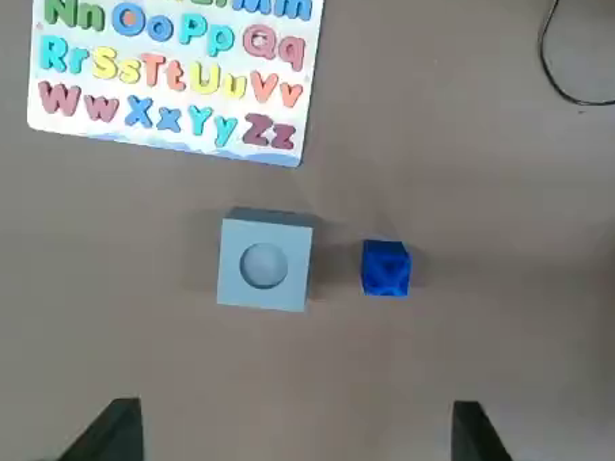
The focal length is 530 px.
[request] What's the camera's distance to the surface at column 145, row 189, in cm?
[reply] 59.9 cm
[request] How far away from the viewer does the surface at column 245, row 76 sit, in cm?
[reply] 56.9 cm
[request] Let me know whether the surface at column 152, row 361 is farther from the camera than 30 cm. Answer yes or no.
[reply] yes
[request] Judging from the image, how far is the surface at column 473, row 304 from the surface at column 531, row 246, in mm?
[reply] 97 mm
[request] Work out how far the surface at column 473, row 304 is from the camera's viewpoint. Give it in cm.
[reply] 62.2 cm
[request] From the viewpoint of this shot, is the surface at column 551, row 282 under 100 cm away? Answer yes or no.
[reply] yes
